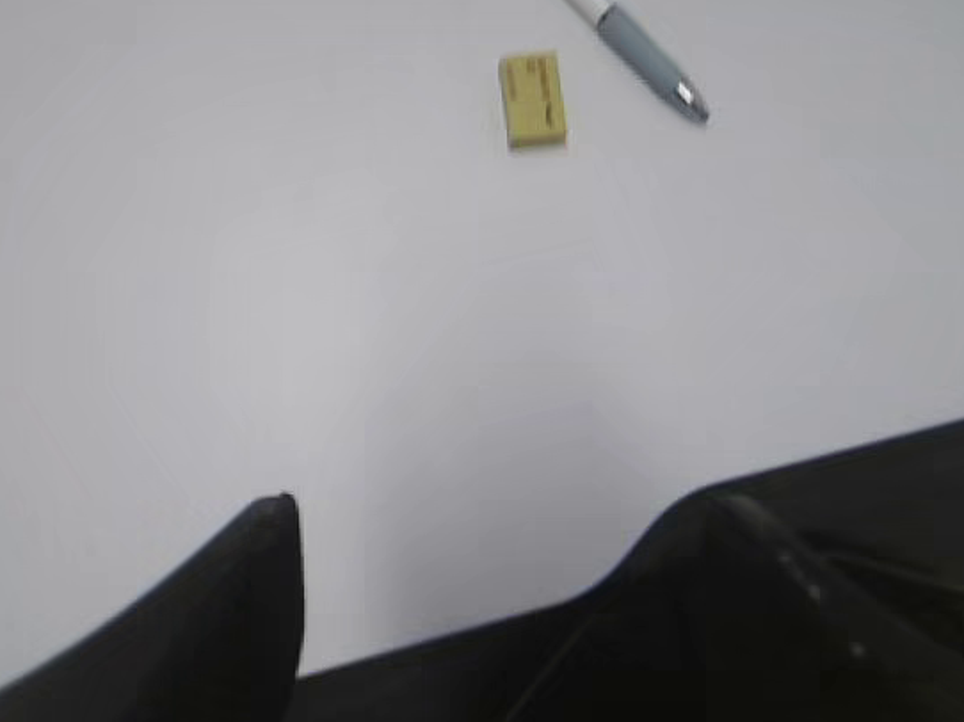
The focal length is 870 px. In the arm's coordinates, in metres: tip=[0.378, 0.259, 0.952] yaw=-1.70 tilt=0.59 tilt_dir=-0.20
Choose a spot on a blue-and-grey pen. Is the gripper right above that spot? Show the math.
Blue-and-grey pen: at (639, 50)
Where the gripper would land: (459, 537)
Gap right in the image ~ 0.065 m
Gap up in the image ~ 0.179 m
Image right, in the arm's axes = (cos(yaw), sin(yaw)) = (cos(-1.70), sin(-1.70)) = (-0.129, -0.992)
Image up, in the arm's axes = (-sin(yaw), cos(yaw)) = (0.992, -0.129)
Move = gap right * image right + gap up * image up = 0.065 * (-0.129, -0.992) + 0.179 * (0.992, -0.129) = (0.169, -0.088) m
Goal = tip + move = (0.378, 0.259) + (0.169, -0.088) = (0.547, 0.171) m
Length of the move = sqrt(0.169**2 + (-0.088)**2) = 0.191 m
Lined up (within 0.02 m)? 0.191 >= 0.02, so no
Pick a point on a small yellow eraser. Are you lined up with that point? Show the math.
Small yellow eraser: at (532, 86)
Where the gripper would land: (459, 537)
Gap right in the image ~ 0.024 m
Gap up in the image ~ 0.161 m
Image right, in the arm's axes = (cos(yaw), sin(yaw)) = (cos(-1.70), sin(-1.70)) = (-0.129, -0.992)
Image up, in the arm's axes = (-sin(yaw), cos(yaw)) = (0.992, -0.129)
Move = gap right * image right + gap up * image up = 0.024 * (-0.129, -0.992) + 0.161 * (0.992, -0.129) = (0.157, -0.045) m
Goal = tip + move = (0.378, 0.259) + (0.157, -0.045) = (0.535, 0.214) m
Length of the move = sqrt(0.157**2 + (-0.045)**2) = 0.163 m
Lined up (within 0.02 m)? 0.163 >= 0.02, so no
